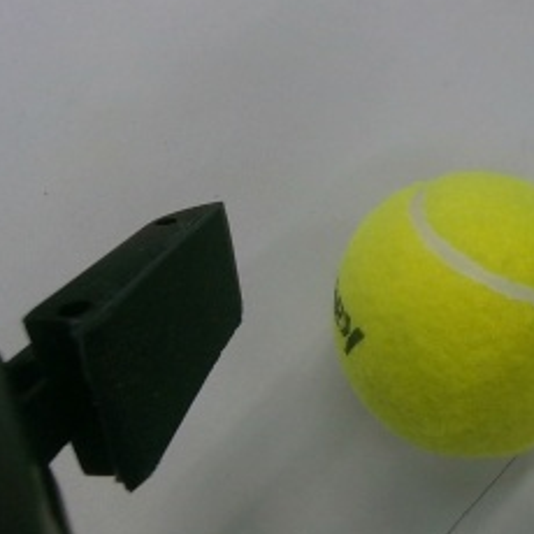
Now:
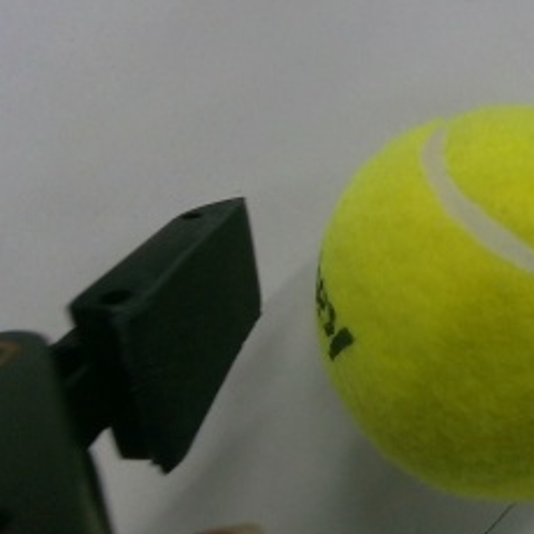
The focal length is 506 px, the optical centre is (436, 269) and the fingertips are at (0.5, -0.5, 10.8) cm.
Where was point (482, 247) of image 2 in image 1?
[449, 267]
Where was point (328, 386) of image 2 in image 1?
[343, 375]
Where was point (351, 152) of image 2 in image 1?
[354, 204]
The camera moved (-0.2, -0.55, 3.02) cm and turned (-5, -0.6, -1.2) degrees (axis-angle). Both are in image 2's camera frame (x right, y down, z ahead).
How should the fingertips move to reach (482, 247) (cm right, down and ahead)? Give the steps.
Same point in image 1: (449, 267)
Lens distortion: small
Without the rotation = (449, 267) rotated by (5, 0.6, 1.2) degrees = (455, 223)
Shift in x = 455 - 482 = -27 px
Pixels from centre = 455 - 436 = 19 px
Depth = (focal length * move right - pixels from centre * move ahead) / shift = (506 * (-0.2) - 19 * 3.02) / (-27) = (-101.2 - 57.38) / (-27) = -158.58 / (-27) = 5.9 cm
Right of the camera = (x - centre x) * depth / focal length = (482 - 436) * 5.9 / 506 = 0.5 cm
Down from the camera = (y - centre y) * depth / focal length = (247 - 269) * 5.9 / 506 = -0.3 cm
Offset = (right, down, depth) - fingertips = (0.5, -0.3, 5.9) - (0.5, -0.5, 10.8) = (0.0, 0.2, -4.9) cm
Would closing now pinch that exact spot? maybe
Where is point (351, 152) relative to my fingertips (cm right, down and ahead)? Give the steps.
Same point in image 1: (354, 204)
Lens distortion: small
Without the rotation = (354, 204) rotated by (5, 0.6, 1.2) degrees = (360, 157)
Shift in x = 360 - 351 = 9 px, too small to triangulate
Estimated depth ≈ 12.5 cm
Right of the camera = (x - centre x) * depth / focal length = (351 - 436) * 12.5 / 506 = -2.1 cm
Down from the camera = (y - centre y) * depth / focal length = (152 - 269) * 12.5 / 506 = -2.9 cm
Offset = (right, down, depth) - fingertips = (-2.1, -2.9, 12.5) - (0.5, -0.5, 10.8) = (-2.6, -2.4, 1.7) cm
Would closing now pinch that exact spot? no
